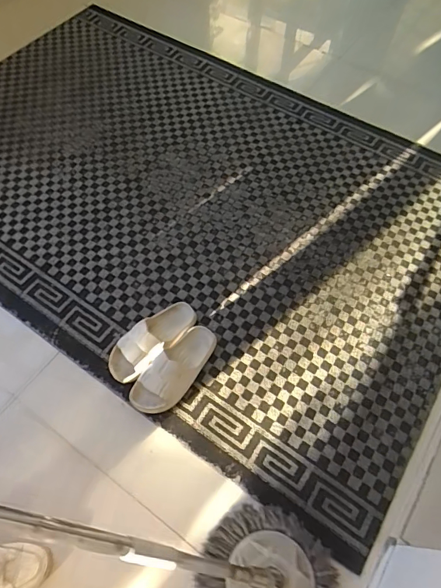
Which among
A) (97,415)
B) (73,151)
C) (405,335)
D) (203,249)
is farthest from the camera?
(73,151)

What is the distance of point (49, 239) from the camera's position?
3.759ft

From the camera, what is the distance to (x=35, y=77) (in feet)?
4.725

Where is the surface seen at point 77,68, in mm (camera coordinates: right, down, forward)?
(-508, -801, 1478)

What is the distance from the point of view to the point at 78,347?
39.40 inches

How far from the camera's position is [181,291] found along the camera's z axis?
42.55 inches

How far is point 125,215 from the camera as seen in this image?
46.91 inches

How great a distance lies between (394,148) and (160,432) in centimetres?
115.8

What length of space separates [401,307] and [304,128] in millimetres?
707

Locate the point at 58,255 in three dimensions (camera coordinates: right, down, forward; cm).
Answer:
(-43.6, -10.4, 112.4)

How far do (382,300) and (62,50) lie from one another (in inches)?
56.32

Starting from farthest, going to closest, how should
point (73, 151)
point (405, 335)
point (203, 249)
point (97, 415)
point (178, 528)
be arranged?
point (73, 151) → point (203, 249) → point (405, 335) → point (97, 415) → point (178, 528)

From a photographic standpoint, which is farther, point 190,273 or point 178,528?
point 190,273

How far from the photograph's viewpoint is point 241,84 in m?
1.519

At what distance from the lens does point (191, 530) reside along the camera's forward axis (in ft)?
2.684

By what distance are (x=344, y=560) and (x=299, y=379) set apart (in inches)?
14.07

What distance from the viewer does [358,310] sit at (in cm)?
106.9

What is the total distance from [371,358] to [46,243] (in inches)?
35.23

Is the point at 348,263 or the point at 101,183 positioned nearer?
the point at 348,263

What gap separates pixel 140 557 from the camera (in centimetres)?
56.4

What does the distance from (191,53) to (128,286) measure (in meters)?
1.058

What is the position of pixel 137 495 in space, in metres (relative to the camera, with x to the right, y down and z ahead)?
(-0.170, 0.412, 0.856)

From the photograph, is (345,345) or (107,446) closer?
(107,446)
